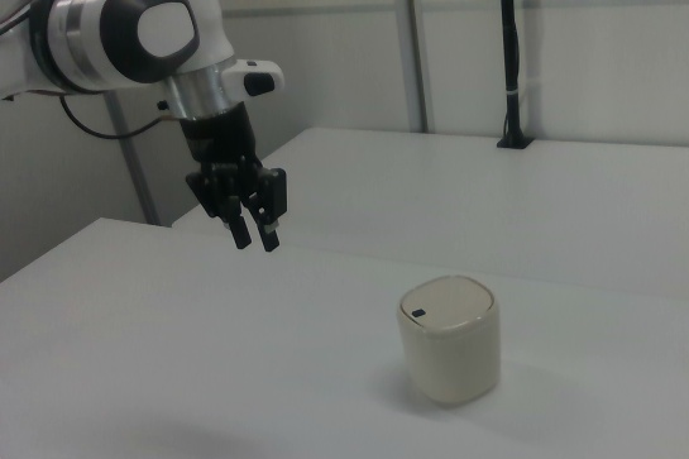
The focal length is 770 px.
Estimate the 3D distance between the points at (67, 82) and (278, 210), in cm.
25.9
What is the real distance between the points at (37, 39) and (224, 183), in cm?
24.6
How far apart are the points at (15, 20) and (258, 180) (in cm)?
28.8
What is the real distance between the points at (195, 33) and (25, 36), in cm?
15.9
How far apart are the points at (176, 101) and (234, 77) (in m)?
0.07
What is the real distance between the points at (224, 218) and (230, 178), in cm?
6.9
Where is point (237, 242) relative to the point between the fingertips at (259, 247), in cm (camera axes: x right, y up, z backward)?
-2.8, 0.6, 0.2
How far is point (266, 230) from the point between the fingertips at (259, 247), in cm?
3.9
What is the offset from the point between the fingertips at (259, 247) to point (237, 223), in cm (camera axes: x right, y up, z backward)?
-2.7, 2.9, 0.8
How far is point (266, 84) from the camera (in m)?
0.84
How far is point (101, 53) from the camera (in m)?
0.71
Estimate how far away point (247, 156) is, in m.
0.87
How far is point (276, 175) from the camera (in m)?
0.87
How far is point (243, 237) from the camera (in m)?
0.96
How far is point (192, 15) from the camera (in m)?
0.77
